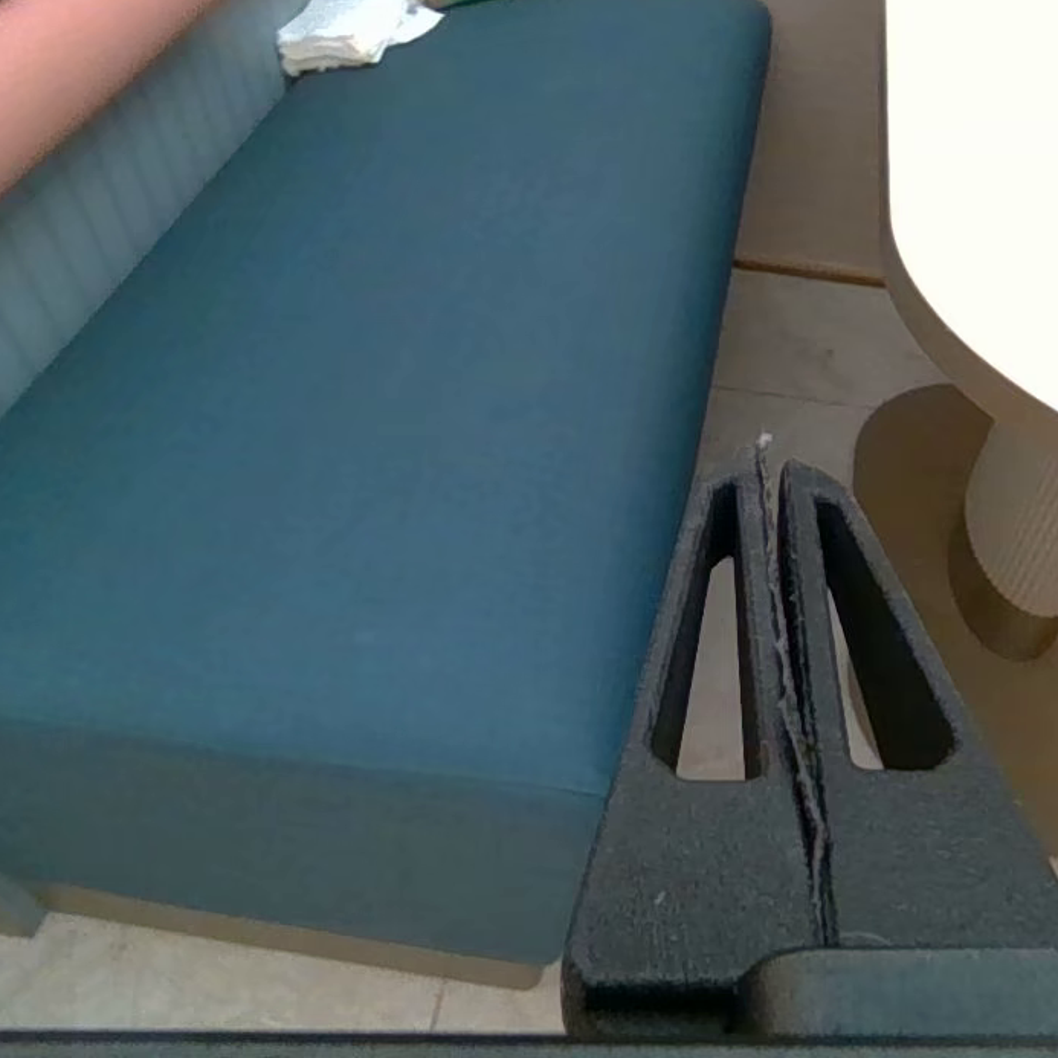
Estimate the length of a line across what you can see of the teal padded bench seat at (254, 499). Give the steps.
Physical size ~ 88.3 cm
Endpoints: (151, 906), (364, 71)
Size in pixels = sqrt((364 - 151)**2 + (906 - 71)**2) = 862 px
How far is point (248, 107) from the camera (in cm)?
107.2
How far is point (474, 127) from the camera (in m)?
1.060
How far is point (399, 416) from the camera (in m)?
0.763
